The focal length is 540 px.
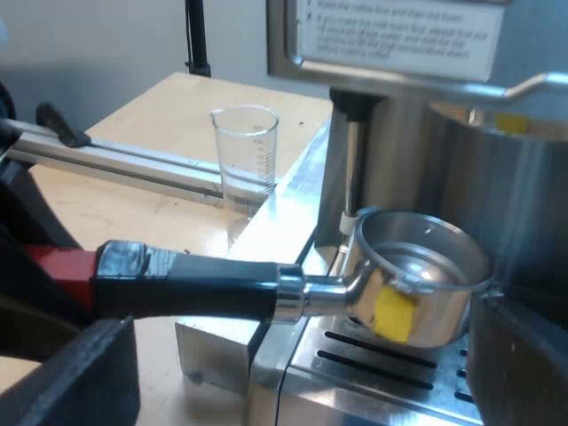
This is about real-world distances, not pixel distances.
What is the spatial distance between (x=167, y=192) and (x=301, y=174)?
146 millimetres

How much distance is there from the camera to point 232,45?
1203 mm

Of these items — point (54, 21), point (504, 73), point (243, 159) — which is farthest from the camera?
point (54, 21)

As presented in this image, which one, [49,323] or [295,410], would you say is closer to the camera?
[49,323]

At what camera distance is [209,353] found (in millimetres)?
351

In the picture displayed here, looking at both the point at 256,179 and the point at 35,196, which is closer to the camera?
the point at 35,196

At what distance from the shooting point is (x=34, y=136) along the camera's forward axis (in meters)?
0.59

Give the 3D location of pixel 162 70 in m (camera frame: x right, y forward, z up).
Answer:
(-0.311, 1.312, 0.368)

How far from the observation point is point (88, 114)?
150.4 centimetres

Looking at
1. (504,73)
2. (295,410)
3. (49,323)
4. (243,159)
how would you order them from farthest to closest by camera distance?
(243,159)
(295,410)
(49,323)
(504,73)

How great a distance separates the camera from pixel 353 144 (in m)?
0.34

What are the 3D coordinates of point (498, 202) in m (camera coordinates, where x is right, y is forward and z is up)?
(0.128, 0.338, 0.013)

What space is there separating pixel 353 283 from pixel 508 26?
4.41 inches

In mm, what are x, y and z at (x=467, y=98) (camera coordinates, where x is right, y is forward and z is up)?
(63, 197, 45)

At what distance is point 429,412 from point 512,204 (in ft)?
0.45

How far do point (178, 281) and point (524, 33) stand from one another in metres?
0.15

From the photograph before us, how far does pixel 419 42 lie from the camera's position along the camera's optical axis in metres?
0.19

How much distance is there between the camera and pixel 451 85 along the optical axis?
0.642 feet

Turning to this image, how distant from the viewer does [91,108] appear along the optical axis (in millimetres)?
1485

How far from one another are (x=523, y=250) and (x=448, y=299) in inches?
6.57

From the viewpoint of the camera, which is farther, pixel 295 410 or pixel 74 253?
pixel 295 410

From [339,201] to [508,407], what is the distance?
0.959 feet

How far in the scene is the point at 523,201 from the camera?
0.33 metres
